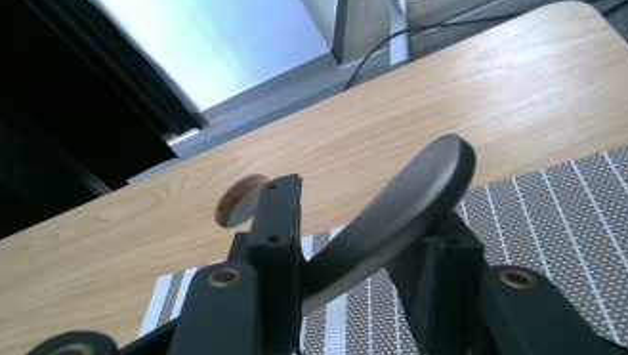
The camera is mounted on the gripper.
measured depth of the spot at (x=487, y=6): 142 cm
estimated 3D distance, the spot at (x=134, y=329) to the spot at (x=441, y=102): 25 cm
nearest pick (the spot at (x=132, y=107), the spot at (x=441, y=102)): the spot at (x=441, y=102)
